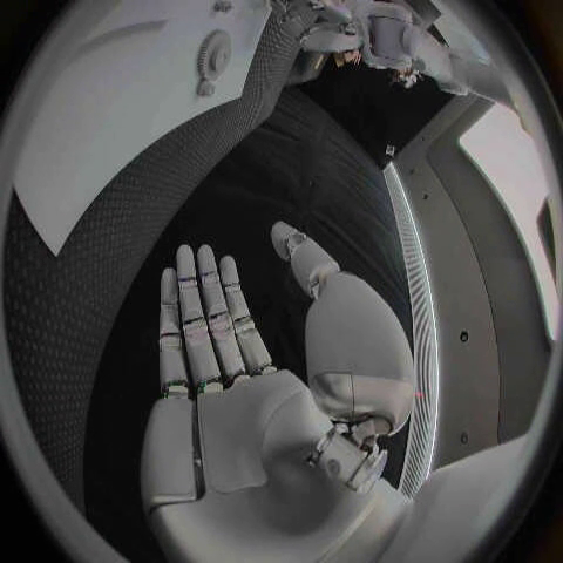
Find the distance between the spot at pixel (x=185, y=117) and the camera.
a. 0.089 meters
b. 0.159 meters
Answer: b.
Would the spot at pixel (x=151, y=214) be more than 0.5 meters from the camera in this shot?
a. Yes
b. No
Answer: b.
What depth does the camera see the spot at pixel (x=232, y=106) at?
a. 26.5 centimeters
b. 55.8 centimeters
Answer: a.
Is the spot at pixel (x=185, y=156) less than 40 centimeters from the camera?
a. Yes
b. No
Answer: a.
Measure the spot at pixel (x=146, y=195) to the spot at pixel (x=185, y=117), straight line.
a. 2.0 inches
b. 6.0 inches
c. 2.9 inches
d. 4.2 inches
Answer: d.
